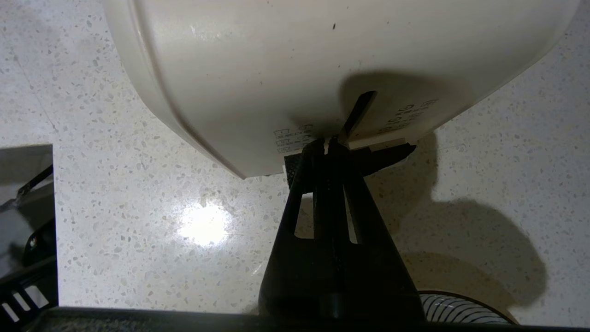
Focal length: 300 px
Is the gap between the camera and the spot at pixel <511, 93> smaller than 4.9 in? no
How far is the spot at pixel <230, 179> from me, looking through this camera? approximately 8.8 in
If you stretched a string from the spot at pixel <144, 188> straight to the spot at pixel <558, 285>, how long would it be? approximately 12.7 in
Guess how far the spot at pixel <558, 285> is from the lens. approximately 8.8 in
